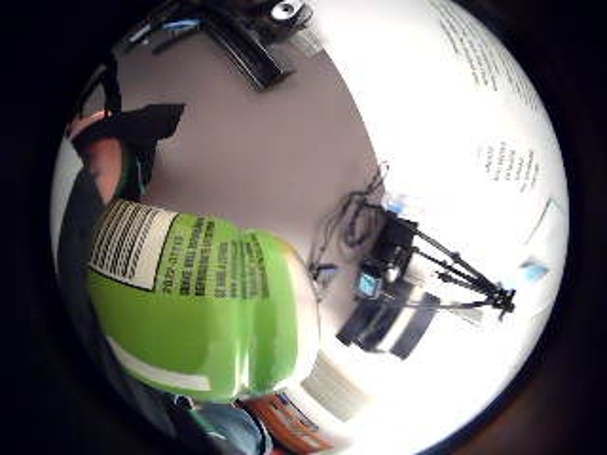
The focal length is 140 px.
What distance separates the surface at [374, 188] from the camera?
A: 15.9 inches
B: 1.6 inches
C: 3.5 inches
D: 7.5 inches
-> A
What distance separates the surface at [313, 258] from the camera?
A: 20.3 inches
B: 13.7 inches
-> B
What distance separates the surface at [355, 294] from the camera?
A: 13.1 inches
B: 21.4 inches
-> B
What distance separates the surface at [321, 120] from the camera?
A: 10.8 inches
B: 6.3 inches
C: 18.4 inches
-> A
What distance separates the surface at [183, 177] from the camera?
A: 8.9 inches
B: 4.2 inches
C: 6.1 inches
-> C
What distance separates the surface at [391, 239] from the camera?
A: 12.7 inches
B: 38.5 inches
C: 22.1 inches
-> C
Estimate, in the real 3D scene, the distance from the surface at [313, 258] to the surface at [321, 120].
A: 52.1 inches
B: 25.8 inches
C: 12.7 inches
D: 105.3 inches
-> C
